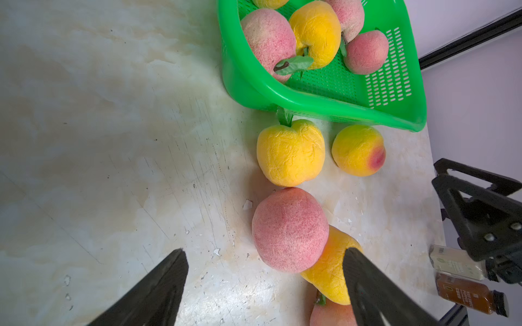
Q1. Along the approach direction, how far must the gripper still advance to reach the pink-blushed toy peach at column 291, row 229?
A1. 6 centimeters forward.

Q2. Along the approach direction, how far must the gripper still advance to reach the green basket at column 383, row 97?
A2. 31 centimeters forward.

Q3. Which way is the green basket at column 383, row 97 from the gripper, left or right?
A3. I'd say right.

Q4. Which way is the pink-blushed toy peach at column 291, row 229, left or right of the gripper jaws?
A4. Going by the photo, right.

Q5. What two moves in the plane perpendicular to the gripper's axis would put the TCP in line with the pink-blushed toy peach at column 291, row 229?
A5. Shift 2 centimeters right and 4 centimeters down.

